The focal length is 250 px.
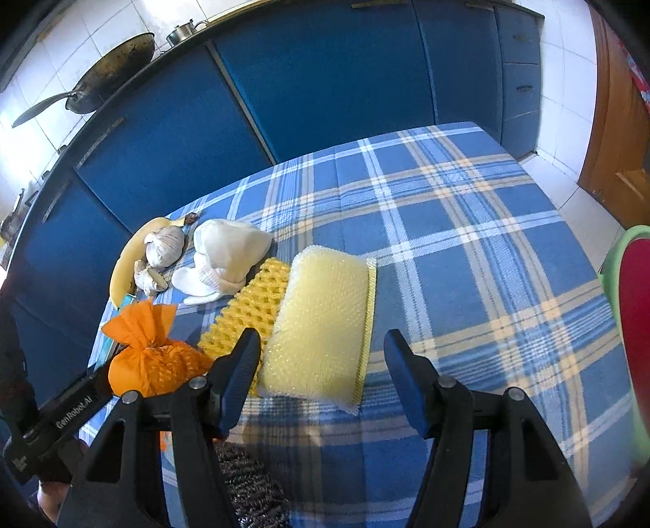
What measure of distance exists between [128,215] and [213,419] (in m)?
0.58

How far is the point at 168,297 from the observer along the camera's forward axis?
0.716 ft

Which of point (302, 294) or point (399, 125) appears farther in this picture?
point (399, 125)

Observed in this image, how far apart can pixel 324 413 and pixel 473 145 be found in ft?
0.90

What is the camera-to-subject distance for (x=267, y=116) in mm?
429

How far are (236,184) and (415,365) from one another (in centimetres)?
30.1

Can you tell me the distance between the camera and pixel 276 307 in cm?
14.8

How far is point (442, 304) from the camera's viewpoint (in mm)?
131

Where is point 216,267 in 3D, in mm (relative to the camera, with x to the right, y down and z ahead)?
(-73, -1, 158)

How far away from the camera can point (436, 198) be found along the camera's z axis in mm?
177

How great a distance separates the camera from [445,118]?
57.0cm

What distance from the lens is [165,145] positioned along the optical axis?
0.38 metres

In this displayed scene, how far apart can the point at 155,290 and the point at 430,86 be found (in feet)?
2.39

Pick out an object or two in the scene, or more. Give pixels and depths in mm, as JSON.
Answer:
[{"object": "blue plaid tablecloth", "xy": [467, 227], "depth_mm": 152}]

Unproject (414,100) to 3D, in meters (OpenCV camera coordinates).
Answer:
(0.235, -0.433, 0.502)

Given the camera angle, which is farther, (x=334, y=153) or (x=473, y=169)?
(x=334, y=153)

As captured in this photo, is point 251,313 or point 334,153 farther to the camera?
point 334,153

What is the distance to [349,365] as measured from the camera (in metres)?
0.11
